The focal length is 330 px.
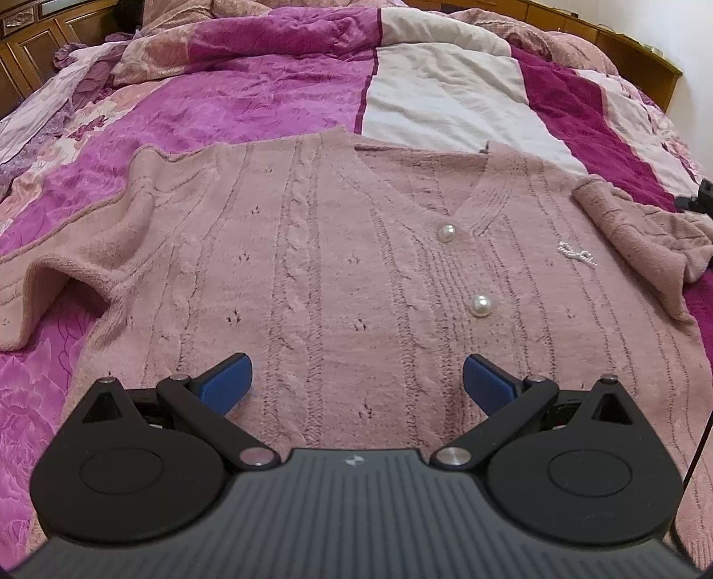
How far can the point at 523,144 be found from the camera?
1.129 feet

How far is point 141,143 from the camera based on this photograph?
0.308 m

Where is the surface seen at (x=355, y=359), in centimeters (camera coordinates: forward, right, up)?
(16.7, -0.1, -4.1)

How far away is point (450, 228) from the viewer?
226 mm

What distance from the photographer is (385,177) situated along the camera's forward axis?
11.11 inches

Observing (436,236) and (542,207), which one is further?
(542,207)

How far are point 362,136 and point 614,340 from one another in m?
0.297

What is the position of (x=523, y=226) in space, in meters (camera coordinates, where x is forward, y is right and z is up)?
(0.240, 0.132, 0.042)

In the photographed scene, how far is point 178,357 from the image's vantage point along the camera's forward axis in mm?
158

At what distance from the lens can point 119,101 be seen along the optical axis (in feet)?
1.530

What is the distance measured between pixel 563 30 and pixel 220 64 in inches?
93.16

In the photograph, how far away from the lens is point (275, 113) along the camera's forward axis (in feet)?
1.223

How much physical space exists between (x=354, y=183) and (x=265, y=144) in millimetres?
106

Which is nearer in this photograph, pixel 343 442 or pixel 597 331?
pixel 343 442

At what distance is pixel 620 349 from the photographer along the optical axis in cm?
16.5

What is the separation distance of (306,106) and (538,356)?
39.0cm

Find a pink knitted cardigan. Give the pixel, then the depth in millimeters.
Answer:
(338,249), 217 millimeters

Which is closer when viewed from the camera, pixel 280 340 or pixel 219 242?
pixel 280 340
